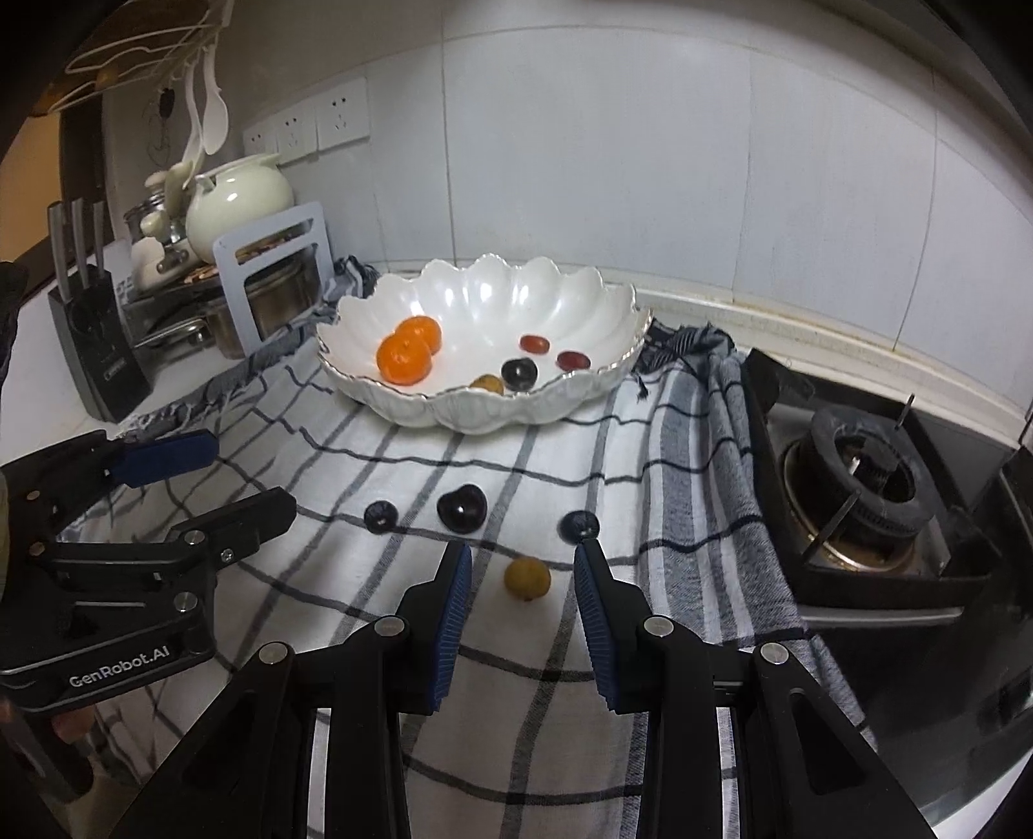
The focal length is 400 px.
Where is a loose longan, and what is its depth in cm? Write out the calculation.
Position in the image: (527, 579)
Opposite edges: (503, 579), (551, 579)
Apparent size = 551 - 503 = 48 px
Real size ≈ 2.4 cm
Depth = focal length × real size / apparent size = 400 × 2.4 / 48 = 20.0 cm
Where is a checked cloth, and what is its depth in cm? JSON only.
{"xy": [413, 722], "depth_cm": 14.3}
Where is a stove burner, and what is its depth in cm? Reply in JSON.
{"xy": [859, 490], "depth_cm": 17.1}
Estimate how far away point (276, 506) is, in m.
0.122
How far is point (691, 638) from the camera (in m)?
0.071
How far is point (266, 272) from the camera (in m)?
0.382
